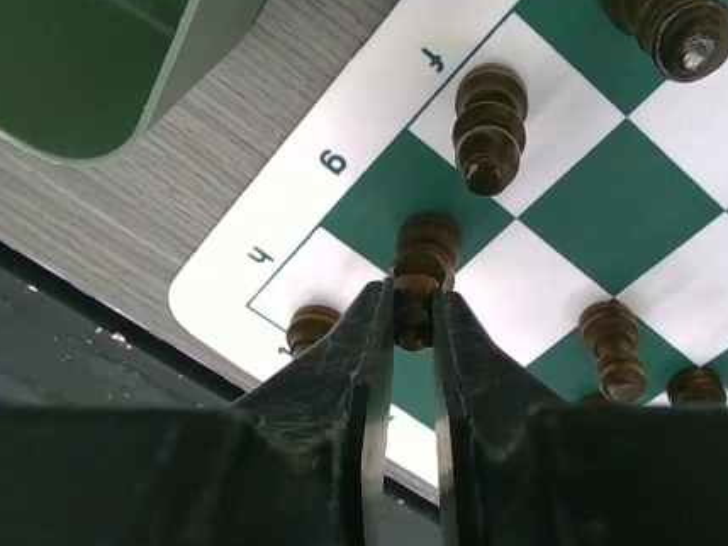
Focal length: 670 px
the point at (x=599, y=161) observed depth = 15.5 cm
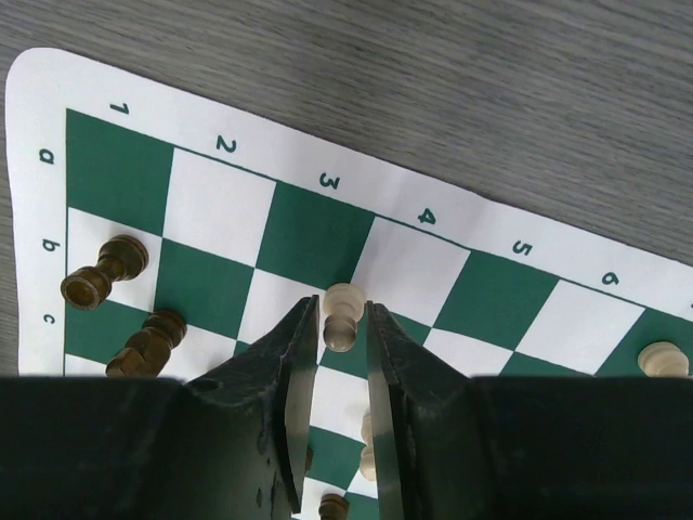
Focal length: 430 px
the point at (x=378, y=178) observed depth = 14.6 cm
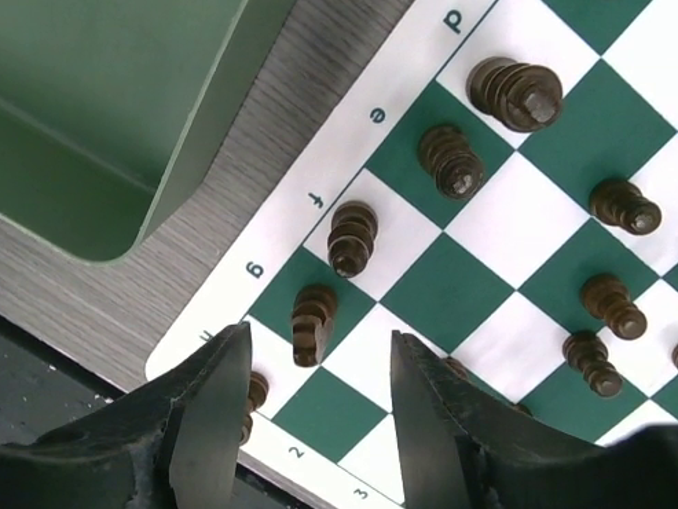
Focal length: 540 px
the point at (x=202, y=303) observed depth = 21.2 cm
